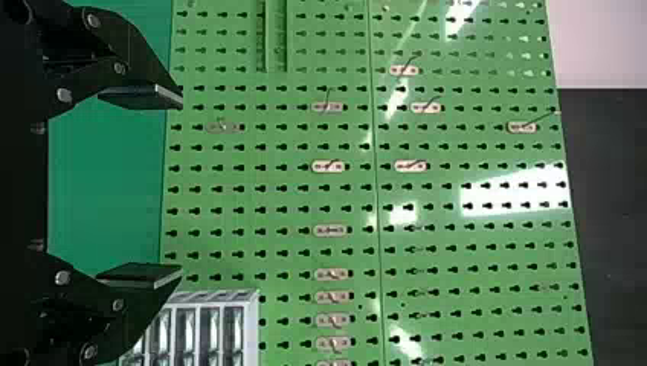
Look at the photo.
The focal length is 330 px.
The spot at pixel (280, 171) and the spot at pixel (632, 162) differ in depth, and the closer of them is the spot at pixel (280, 171).
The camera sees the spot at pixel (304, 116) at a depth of 32 inches.
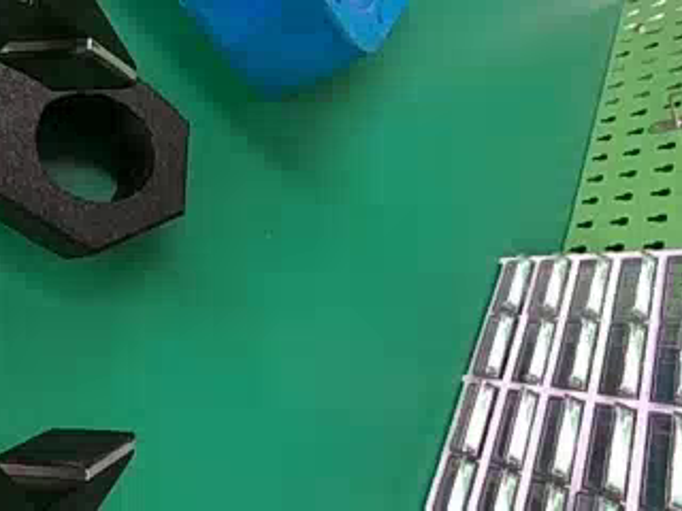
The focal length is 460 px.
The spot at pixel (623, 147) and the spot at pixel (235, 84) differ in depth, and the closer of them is the spot at pixel (235, 84).
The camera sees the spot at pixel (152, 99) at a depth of 9 inches.
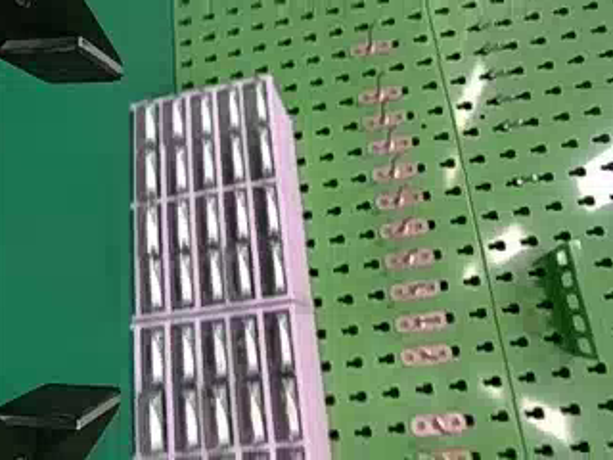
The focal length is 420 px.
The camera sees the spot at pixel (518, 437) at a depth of 22 inches.
